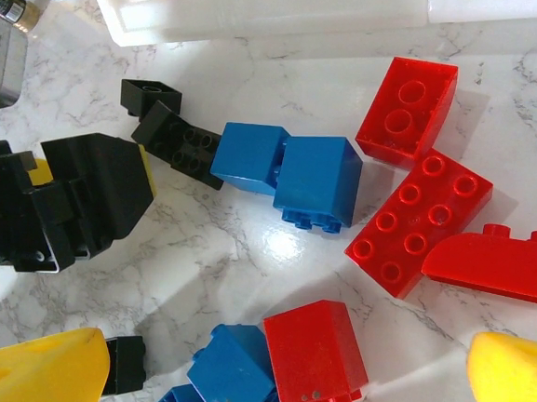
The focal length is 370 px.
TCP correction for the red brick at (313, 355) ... 0.011m right; 0.048m down
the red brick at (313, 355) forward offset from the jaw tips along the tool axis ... 0.045m
